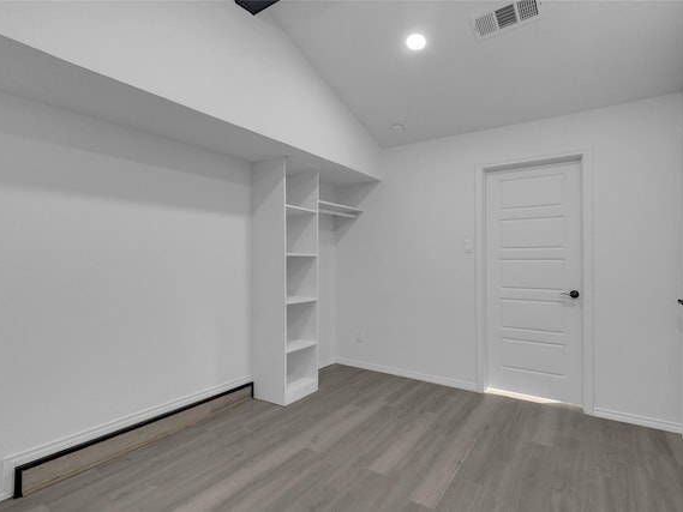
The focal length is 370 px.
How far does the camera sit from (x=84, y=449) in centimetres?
220

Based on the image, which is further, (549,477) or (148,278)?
(148,278)

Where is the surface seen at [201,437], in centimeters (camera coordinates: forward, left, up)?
(260, 98, -127)

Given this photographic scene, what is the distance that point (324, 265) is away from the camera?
168 inches

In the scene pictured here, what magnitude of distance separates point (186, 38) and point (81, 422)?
234 centimetres

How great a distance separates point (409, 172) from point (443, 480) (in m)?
2.78

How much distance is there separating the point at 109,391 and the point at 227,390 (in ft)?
3.07

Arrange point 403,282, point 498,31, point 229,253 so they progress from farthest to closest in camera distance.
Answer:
point 403,282
point 229,253
point 498,31

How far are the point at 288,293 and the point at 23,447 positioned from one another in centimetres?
221

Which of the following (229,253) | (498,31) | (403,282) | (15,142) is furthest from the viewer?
(403,282)

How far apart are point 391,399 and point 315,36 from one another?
3033 millimetres

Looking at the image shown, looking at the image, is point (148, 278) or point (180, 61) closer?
point (180, 61)

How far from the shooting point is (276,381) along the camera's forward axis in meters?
3.16

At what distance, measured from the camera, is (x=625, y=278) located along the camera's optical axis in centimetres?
274

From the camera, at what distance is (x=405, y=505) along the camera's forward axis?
1861mm

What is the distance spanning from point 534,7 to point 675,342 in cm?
250

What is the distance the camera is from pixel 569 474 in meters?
2.10

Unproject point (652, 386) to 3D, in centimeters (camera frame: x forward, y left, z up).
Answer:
(265, -229, -96)

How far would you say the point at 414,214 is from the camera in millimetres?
3787

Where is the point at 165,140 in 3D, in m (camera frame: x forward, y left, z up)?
(2.70, 1.28, 0.84)

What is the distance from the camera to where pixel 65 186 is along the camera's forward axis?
7.21ft

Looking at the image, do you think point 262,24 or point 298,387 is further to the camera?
point 298,387

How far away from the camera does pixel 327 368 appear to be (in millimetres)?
4161
